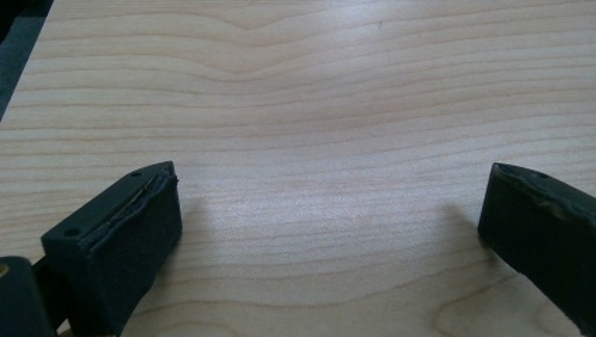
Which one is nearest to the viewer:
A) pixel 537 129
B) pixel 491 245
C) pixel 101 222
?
pixel 101 222

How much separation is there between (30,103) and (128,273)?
0.14 metres

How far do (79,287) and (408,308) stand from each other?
102 mm

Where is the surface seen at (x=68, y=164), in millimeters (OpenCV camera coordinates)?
(-106, -2, 139)

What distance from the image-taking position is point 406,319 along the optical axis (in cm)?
11.0

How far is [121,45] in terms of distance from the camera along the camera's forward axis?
171 millimetres

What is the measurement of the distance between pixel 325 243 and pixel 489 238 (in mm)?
57

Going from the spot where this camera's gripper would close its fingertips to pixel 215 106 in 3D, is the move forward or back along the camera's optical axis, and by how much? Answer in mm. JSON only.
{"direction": "forward", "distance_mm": 37}

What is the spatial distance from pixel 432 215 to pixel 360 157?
3.8 centimetres

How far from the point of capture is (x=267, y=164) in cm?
13.7

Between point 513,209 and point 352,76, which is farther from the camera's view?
point 352,76

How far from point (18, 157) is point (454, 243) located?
19.7cm

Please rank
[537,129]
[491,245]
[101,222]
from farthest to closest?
[537,129] > [491,245] > [101,222]

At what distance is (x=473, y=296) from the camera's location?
11.3cm

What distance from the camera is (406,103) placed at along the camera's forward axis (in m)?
0.15

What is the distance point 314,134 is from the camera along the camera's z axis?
0.469ft

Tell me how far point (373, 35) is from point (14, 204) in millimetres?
192

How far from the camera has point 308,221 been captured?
0.413 ft

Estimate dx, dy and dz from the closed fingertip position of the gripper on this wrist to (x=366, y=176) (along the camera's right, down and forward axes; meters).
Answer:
(0.020, -0.004, 0.020)

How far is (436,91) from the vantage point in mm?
153

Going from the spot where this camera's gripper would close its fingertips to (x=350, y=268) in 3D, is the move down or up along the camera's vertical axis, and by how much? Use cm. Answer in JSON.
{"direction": "down", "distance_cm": 3.1}

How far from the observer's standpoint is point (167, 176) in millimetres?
87

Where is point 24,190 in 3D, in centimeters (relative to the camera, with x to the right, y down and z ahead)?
(-12.2, 1.0, 13.5)

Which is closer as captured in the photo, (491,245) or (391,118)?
(491,245)

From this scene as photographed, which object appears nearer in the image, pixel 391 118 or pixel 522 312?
pixel 522 312

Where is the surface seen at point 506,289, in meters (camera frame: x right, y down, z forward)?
(0.073, 0.043, 0.106)

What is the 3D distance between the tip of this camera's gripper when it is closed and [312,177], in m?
0.02
